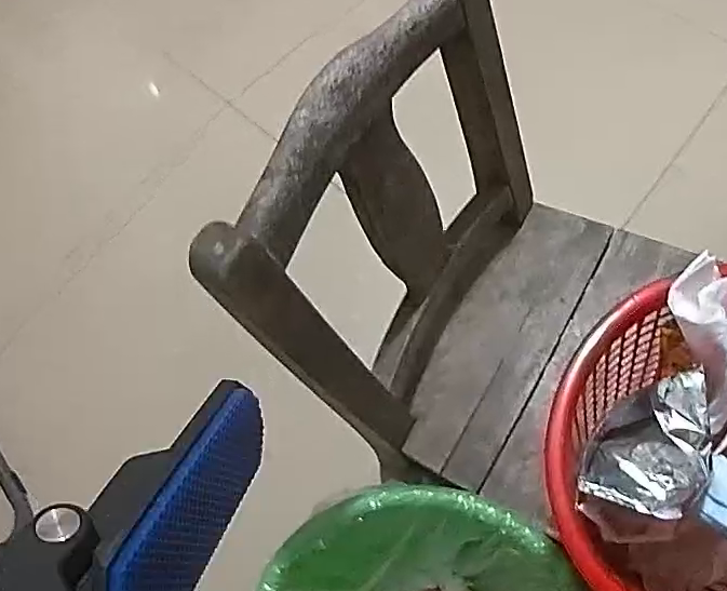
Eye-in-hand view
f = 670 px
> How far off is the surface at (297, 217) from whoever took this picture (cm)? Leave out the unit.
34.8
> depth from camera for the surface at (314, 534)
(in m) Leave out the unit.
0.508
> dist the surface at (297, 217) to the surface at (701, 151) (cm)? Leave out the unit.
77.4
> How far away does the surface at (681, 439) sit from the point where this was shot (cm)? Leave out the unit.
31.2
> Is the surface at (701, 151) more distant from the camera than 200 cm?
nope
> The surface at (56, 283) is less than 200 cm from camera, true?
yep
